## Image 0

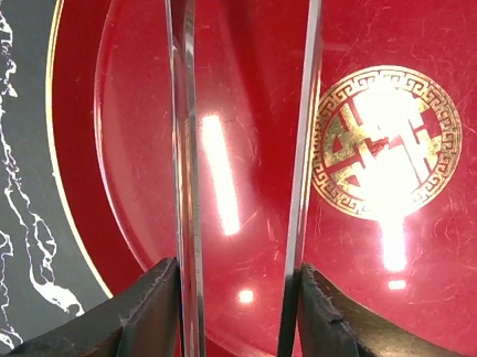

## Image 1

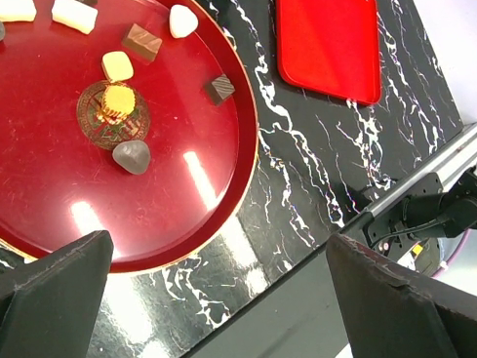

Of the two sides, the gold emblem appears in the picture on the left.
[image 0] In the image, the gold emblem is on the right.
